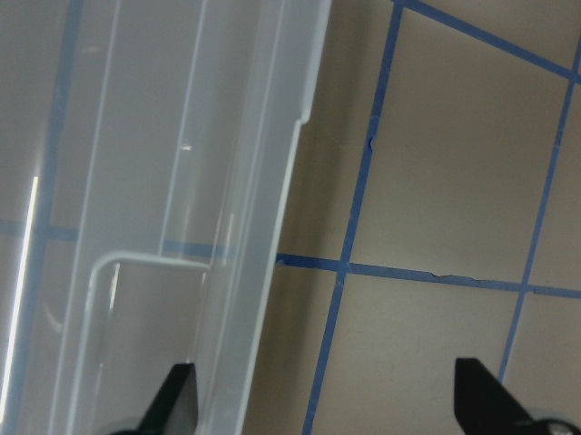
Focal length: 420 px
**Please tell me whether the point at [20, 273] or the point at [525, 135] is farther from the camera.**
point at [525, 135]

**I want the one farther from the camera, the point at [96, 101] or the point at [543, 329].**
point at [543, 329]

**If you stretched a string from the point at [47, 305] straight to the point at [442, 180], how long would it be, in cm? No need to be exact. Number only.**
35

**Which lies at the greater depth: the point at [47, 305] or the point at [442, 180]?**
point at [442, 180]

